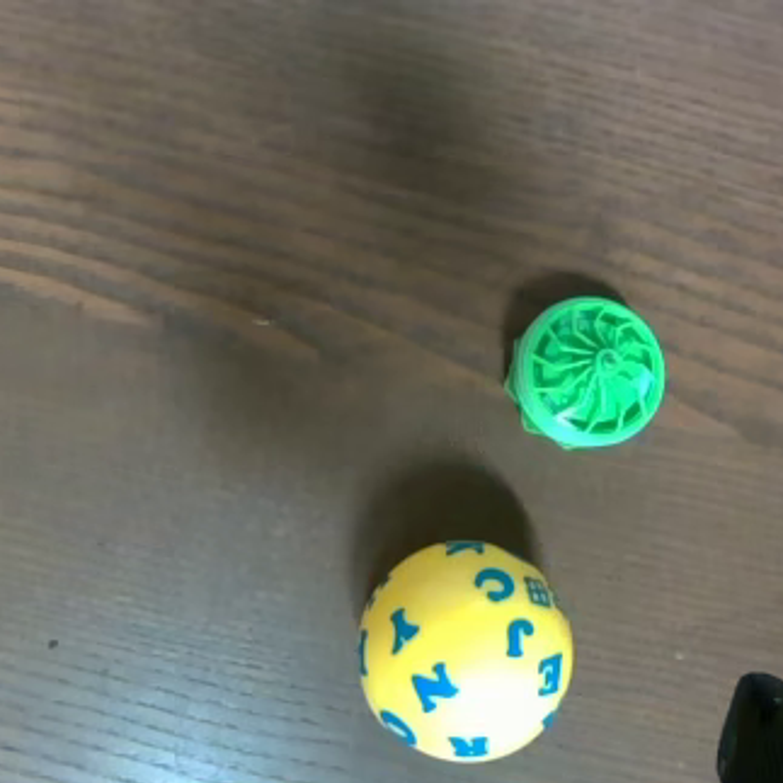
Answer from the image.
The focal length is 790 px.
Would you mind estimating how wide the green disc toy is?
5.2 centimetres
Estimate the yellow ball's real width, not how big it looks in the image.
6.1 centimetres
